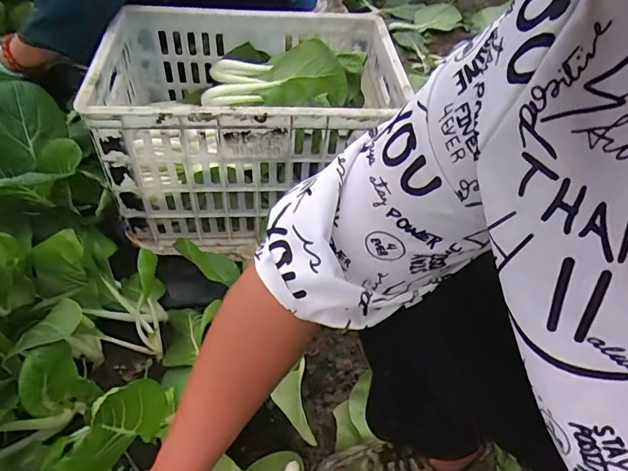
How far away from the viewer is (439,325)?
346 mm

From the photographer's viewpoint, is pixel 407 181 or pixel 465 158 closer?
pixel 465 158

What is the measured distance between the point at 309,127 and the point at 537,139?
54.4 centimetres

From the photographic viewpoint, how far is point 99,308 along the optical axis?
0.71 m

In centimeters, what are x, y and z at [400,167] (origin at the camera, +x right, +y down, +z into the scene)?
(4.7, -3.7, 25.1)

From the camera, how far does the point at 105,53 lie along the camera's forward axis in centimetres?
76.0

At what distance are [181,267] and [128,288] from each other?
107mm

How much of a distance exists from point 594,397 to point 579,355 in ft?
0.07

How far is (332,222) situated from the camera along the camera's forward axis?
0.28m

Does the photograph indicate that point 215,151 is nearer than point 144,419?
No

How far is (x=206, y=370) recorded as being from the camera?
0.34 metres

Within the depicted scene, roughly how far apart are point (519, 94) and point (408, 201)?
84mm

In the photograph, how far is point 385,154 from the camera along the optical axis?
26.3 centimetres

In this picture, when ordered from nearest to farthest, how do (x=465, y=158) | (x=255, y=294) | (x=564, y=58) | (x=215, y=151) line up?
(x=564, y=58)
(x=465, y=158)
(x=255, y=294)
(x=215, y=151)

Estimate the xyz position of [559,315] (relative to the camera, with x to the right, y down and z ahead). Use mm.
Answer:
(113, 37, 211)

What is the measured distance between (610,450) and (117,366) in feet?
2.22

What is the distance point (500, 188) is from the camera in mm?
206

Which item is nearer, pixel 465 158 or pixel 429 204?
pixel 465 158

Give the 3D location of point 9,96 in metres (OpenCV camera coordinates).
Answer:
(-0.512, -0.235, 0.774)

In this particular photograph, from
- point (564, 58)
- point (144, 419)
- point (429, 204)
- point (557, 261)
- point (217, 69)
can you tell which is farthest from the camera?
point (217, 69)

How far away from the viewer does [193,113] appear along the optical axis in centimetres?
66.0

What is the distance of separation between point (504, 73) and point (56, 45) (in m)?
1.00

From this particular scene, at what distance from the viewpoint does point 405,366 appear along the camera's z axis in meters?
0.35
